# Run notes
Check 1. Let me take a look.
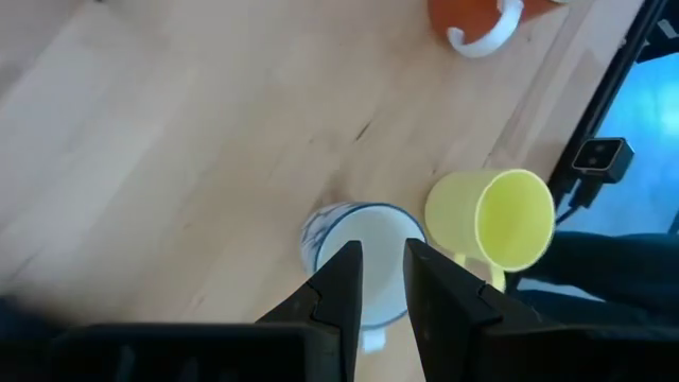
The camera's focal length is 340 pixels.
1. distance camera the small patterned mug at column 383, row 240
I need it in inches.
9.1 in.
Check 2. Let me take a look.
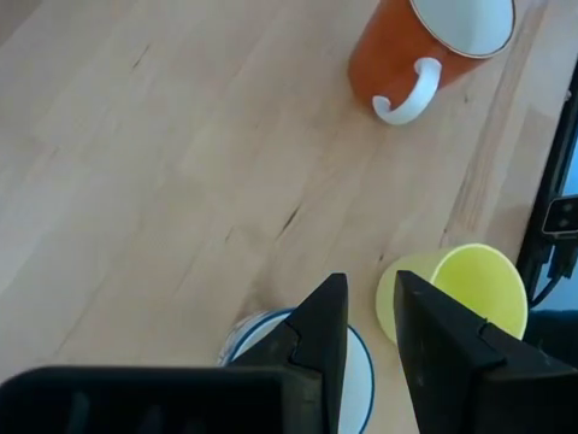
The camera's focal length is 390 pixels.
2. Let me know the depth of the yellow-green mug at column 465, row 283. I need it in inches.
11.7 in.
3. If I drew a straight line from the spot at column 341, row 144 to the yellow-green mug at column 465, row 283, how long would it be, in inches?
6.3 in.
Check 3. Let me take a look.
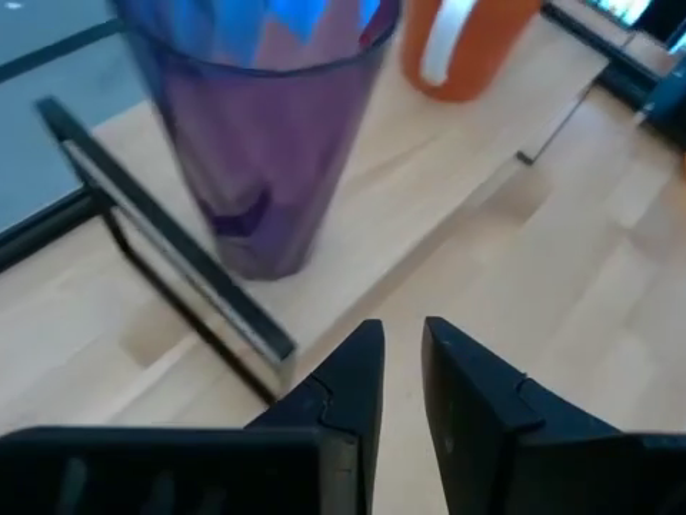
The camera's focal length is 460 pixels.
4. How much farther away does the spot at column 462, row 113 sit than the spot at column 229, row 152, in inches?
7.6 in.
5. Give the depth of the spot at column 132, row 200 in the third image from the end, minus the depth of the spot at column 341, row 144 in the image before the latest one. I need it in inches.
-2.9 in.
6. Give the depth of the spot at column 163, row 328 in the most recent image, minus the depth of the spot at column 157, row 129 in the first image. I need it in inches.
4.6 in.
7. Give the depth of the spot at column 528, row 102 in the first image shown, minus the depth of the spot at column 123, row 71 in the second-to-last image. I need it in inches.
3.5 in.
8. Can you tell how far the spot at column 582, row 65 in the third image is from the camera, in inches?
15.9 in.
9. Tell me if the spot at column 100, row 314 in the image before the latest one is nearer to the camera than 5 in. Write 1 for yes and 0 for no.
0
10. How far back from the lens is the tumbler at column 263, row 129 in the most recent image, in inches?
5.9 in.
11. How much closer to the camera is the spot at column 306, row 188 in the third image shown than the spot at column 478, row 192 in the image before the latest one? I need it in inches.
7.6 in.
